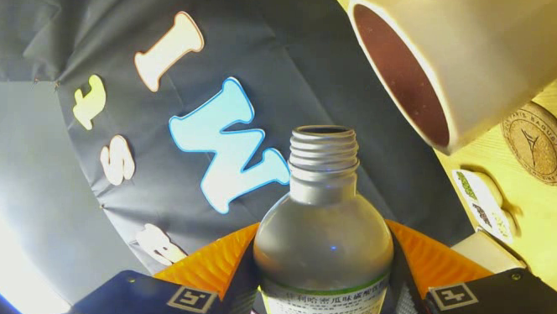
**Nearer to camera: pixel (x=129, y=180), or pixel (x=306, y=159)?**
Pixel (x=306, y=159)

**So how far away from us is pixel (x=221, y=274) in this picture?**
About 10.0 cm

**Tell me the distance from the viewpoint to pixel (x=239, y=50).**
About 67.6 cm

